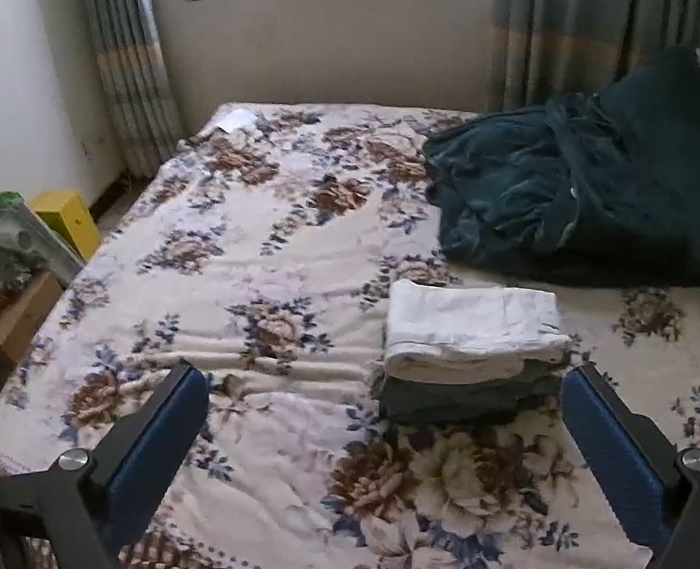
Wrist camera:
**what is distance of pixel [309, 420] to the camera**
Roughly 72.0 centimeters from the viewpoint.

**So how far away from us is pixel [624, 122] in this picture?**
It's roughly 95.3 centimeters from the lens.

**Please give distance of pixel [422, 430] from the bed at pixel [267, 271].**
49.7 centimeters

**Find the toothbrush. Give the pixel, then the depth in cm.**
I can't find the toothbrush in this picture.

